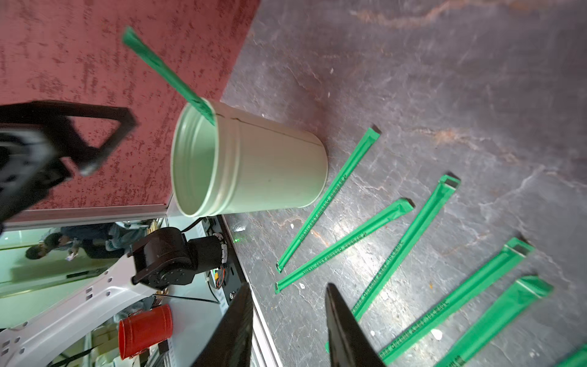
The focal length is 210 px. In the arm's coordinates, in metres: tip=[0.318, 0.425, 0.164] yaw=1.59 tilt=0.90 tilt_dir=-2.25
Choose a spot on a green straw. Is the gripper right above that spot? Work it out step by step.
Green straw: at (400, 207)
Spot straight below the gripper: (398, 242)
Offset right in the picture ~ 0.003 m
Offset up in the picture ~ 0.033 m
Picture right, in the arm's axes = (cos(yaw), sin(yaw)) = (cos(1.59), sin(1.59)) = (-0.019, 1.000)
Picture up, in the arm's axes = (-sin(yaw), cos(yaw)) = (-1.000, -0.019)
Move = offset right * picture right + offset up * picture up = 0.003 * (-0.019, 1.000) + 0.033 * (-1.000, -0.019) = (-0.033, 0.002) m
New position = tip + move = (0.318, 0.425) + (-0.033, 0.002) = (0.285, 0.427) m
Distance to move = sqrt((-0.033)**2 + 0.002**2) = 0.033 m
Lined up (within 0.02 m)? 0.033 >= 0.02, so no
